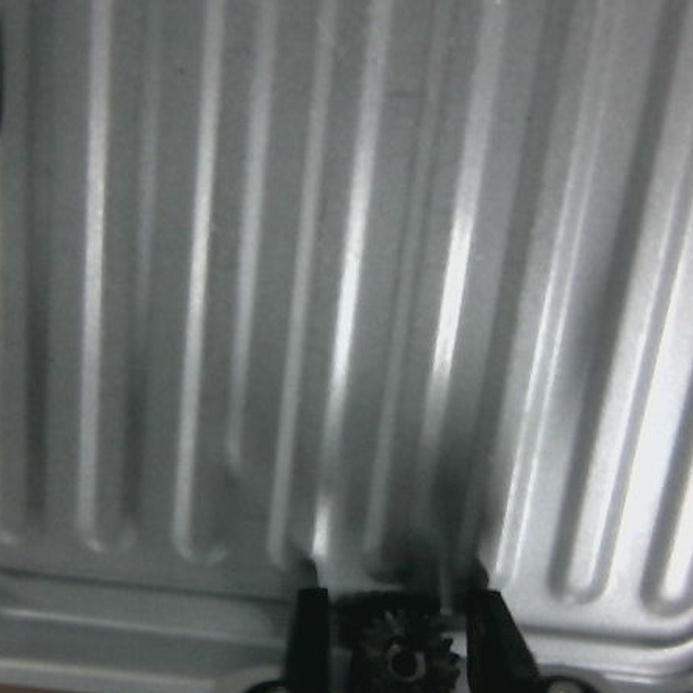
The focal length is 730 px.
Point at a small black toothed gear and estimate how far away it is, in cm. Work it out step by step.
Position in the image: (405, 664)
Opposite edges: (358, 644), (451, 690)
Span in the image = √((451 − 358)² + (690 − 644)²) = 104 px
Physical span ≈ 2.1 cm
Depth = focal length × physical span ÷ span in the image = 730 × 2.1 ÷ 104 = 14.7 cm
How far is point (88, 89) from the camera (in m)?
0.14
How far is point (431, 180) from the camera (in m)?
0.14
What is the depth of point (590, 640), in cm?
16.1
